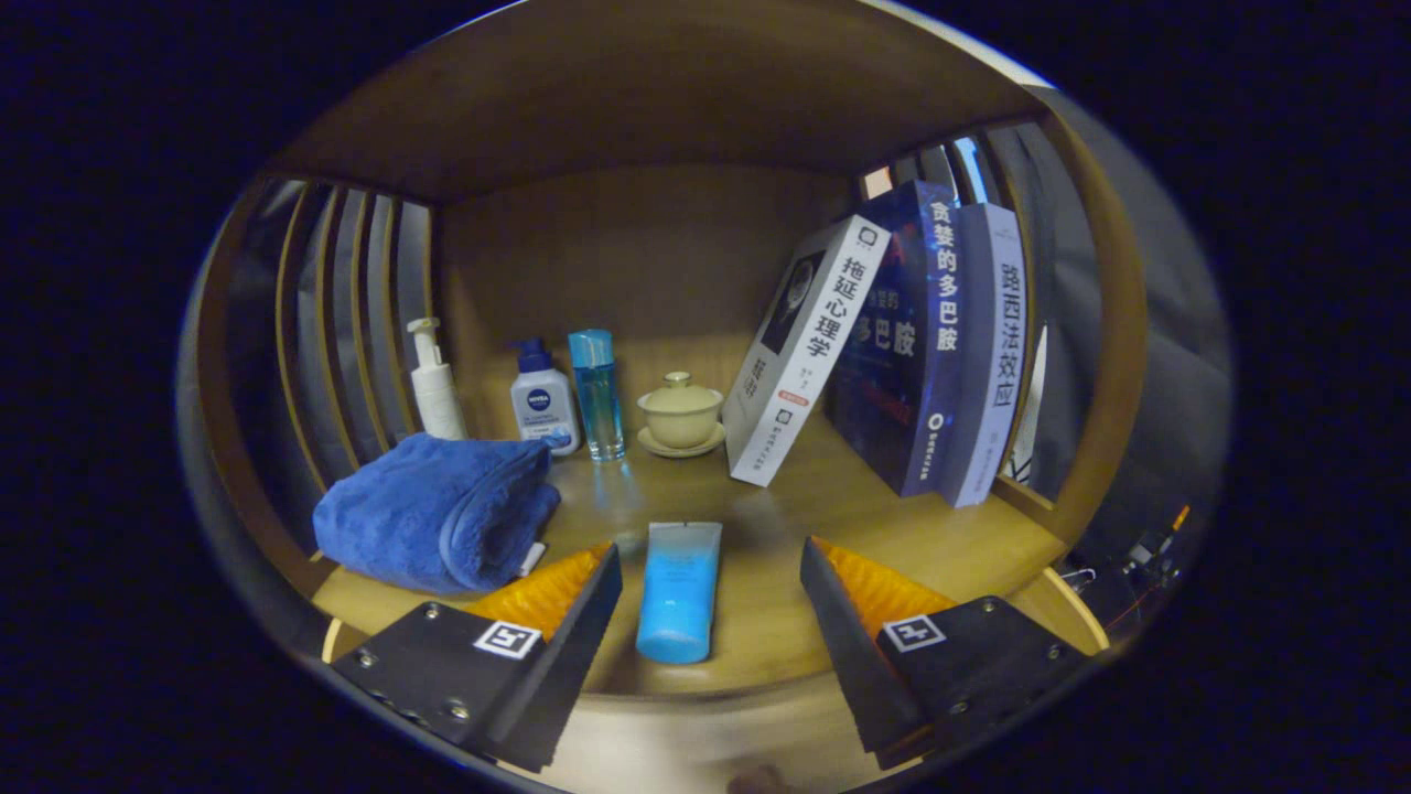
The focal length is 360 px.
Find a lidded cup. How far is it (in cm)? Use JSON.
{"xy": [681, 409], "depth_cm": 31.4}
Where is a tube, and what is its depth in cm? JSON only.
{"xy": [681, 590], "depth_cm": 14.3}
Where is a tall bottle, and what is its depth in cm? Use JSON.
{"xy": [595, 393], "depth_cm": 31.8}
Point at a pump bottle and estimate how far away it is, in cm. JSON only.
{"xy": [435, 382], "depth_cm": 27.1}
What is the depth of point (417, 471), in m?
0.185
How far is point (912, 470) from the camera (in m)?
0.239
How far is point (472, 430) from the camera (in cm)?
38.9
